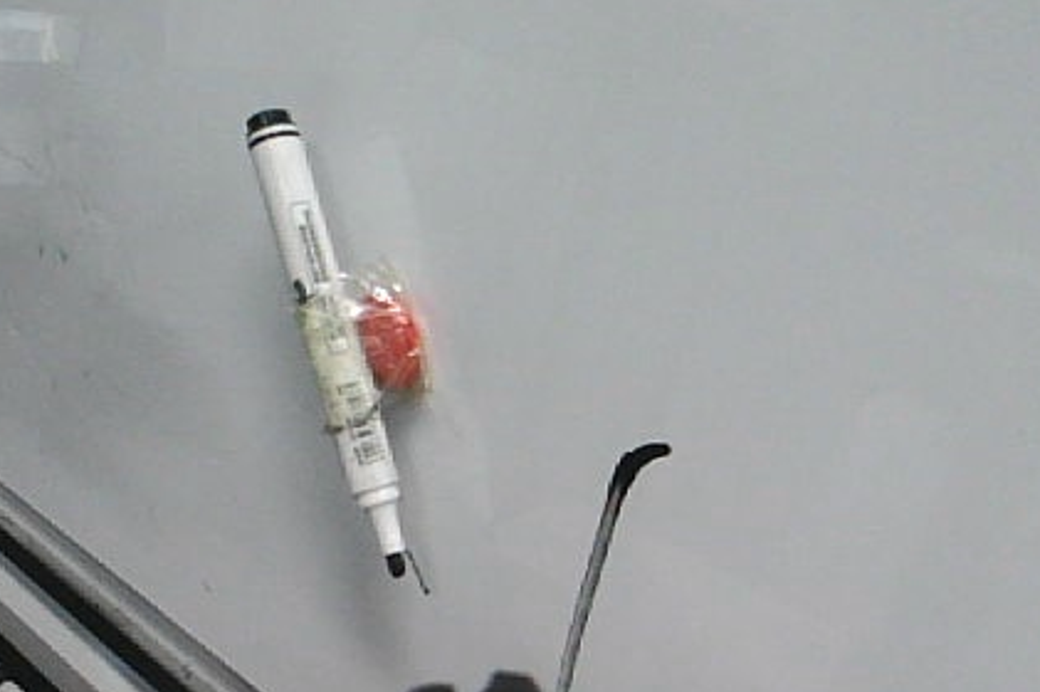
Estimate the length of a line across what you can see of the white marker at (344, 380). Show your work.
Physical size ≈ 13.5 cm
Opposite edges: (268, 112), (400, 573)
Apparent size = √((400 - 268)² + (573 - 112)²) = 480 px
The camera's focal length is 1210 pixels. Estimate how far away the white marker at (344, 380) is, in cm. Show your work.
Distance from the camera = focal length × physical size / apparent size = 1210 × 13.5 / 480 = 34.0 cm
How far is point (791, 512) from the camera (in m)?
0.271
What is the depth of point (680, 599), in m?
0.297
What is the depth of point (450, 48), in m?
0.318
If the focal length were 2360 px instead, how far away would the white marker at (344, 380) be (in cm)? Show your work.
Distance from the camera = focal length × physical size / apparent size = 2360 × 13.5 / 480 = 66.4 cm
